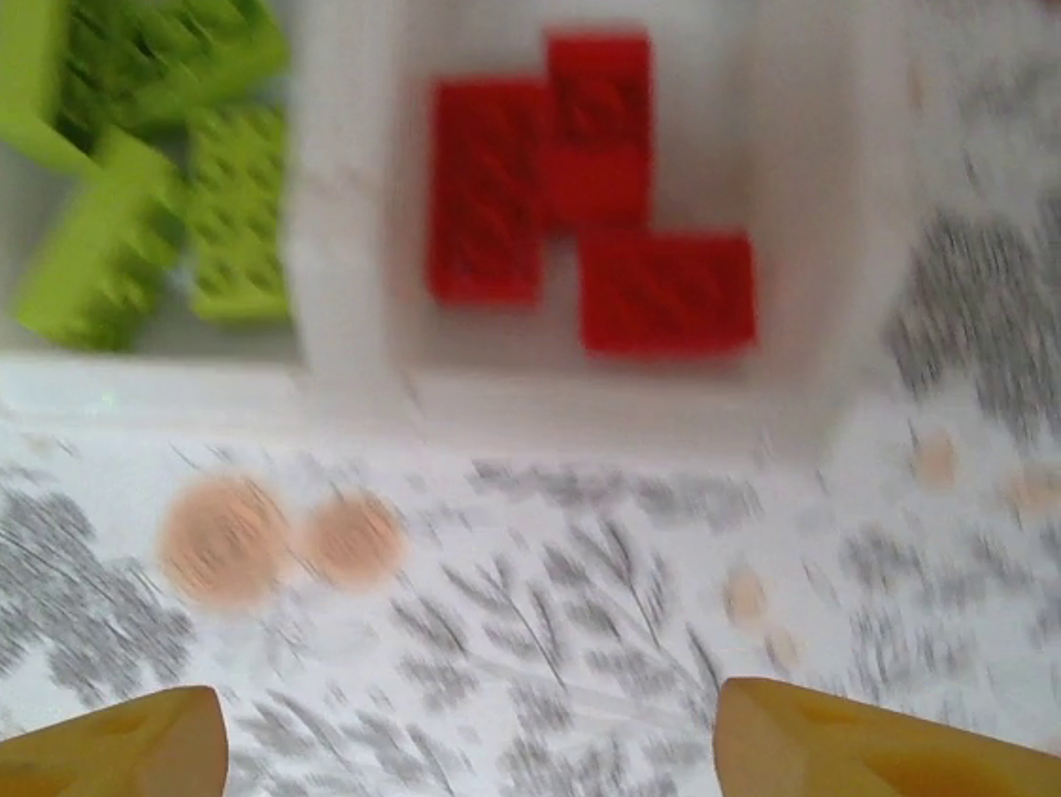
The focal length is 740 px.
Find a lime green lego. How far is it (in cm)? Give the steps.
Position in the image: (236, 146)
Edges: (236, 110), (240, 322)
Apparent span = sqrt((240 - 236)**2 + (322 - 110)**2) = 212 px
Real span ~ 6.5 cm
Distance from the camera = focal length * real span / apparent span = 740 * 6.5 / 212 = 22.7 cm
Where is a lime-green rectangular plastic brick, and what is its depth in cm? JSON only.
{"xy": [93, 280], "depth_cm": 21.1}
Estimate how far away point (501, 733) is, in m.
0.221
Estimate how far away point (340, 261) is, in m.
0.161
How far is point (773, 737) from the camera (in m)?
0.078
